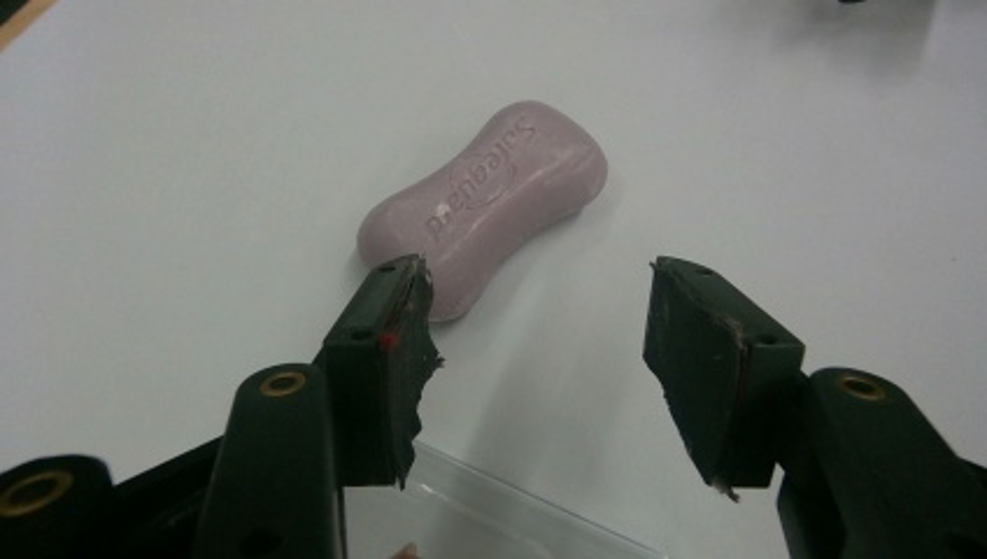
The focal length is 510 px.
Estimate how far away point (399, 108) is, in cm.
22.6
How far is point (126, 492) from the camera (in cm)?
6.1
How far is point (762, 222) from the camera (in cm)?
19.1
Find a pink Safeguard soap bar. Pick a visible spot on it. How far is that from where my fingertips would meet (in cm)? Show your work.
Where the fingertips would meet: pixel (536, 313), depth ~ 11.4 cm
Pink Safeguard soap bar: pixel (524, 175), depth ~ 17.3 cm
Ahead = object depth - fingertip depth = 17.3 - 11.4 = 5.9 cm
Right of the fingertips ~ 0.1 cm
Down from the fingertips ~ -4.3 cm
Straight-line distance = sqrt(ahead**2 + right**2 + down**2) = sqrt(5.9**2 + 0.1**2 + (-4.3)**2) = 7.3 cm
